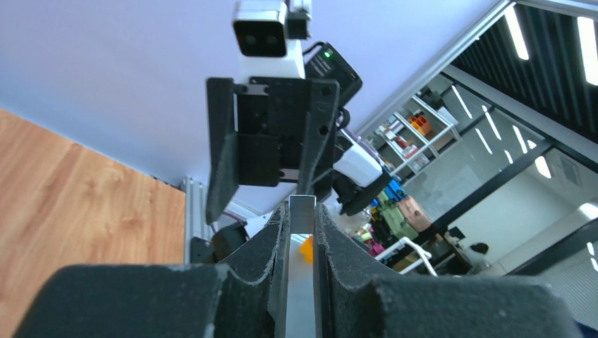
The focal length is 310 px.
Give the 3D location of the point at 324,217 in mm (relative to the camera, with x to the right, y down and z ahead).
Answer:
(8, 18, 119)

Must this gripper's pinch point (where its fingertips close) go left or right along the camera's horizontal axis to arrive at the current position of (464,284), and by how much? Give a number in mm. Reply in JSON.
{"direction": "right", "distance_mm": 19}

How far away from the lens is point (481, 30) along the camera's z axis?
78.8cm

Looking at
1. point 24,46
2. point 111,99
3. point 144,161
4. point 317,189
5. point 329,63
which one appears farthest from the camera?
point 144,161

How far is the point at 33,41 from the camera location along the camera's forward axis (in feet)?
1.815

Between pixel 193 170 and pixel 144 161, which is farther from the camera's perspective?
pixel 193 170

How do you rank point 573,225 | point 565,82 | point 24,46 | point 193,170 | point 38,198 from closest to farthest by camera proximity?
point 38,198 → point 24,46 → point 193,170 → point 565,82 → point 573,225

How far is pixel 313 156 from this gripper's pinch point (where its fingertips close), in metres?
0.088

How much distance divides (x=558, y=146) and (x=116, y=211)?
482.9cm

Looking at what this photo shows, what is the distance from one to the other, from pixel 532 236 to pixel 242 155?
15.190ft

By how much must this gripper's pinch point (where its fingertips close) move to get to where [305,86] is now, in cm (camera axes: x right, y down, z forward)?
(0.2, -9.0, 10.8)

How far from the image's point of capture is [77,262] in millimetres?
463

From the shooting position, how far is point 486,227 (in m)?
4.056

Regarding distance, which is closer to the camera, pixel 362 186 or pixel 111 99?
pixel 362 186

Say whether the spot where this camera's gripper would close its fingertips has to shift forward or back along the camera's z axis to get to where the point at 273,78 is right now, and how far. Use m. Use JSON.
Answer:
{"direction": "forward", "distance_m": 0.112}

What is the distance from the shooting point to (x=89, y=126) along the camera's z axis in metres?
0.675

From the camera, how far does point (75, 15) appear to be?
1.800 ft

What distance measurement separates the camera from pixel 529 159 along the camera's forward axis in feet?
13.040

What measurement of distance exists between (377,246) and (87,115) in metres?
3.608

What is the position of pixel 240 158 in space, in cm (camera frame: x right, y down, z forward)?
(-5.9, -1.2, 28.0)

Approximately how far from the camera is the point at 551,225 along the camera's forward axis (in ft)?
12.197

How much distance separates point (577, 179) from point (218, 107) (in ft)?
16.032

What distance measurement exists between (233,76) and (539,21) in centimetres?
354.8

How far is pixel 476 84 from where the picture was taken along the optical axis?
182.15 inches

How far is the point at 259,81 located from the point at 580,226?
470.5cm

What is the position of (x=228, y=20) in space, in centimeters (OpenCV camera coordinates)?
(-15.7, -31.5, 63.0)

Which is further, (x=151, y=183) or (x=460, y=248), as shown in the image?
(x=460, y=248)
